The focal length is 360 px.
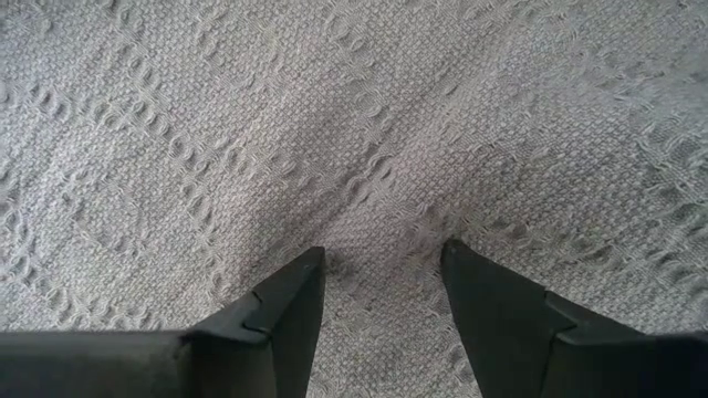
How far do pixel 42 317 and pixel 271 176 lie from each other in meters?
0.100

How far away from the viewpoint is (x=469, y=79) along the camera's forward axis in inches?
4.29

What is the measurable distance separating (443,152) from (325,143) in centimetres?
3.6

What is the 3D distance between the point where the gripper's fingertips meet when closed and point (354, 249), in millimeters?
12

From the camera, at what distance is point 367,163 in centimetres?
11.2

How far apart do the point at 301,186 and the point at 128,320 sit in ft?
0.256

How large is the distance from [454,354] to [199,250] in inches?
3.52

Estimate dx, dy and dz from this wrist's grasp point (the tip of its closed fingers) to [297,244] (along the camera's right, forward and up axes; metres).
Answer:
(-0.030, 0.007, 0.005)

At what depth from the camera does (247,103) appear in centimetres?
11.6

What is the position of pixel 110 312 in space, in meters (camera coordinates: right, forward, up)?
(-0.087, 0.125, -0.039)

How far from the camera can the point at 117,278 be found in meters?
0.123

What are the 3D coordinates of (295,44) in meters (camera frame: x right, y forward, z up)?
(-0.019, 0.114, 0.050)

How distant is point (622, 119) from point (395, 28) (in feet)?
0.234

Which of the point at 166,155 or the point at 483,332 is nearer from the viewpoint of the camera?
the point at 483,332

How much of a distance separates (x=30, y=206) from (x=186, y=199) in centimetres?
5.8

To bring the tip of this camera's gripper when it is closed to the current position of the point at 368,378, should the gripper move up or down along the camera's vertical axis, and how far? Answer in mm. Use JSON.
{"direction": "down", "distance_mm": 38}

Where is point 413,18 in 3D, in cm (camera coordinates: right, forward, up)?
(1.7, 10.9, 5.7)

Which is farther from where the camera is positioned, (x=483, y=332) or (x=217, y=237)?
(x=217, y=237)

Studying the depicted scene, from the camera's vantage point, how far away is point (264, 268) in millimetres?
118

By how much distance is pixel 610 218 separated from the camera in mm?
103

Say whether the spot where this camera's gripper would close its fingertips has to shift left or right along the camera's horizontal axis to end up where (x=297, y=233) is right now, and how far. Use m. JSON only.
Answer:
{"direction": "left", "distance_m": 0.029}

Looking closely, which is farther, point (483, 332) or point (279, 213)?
point (279, 213)

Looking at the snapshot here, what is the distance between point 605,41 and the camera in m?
0.105

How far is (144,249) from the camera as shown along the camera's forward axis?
0.398 feet

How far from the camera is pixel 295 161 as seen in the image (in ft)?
0.372
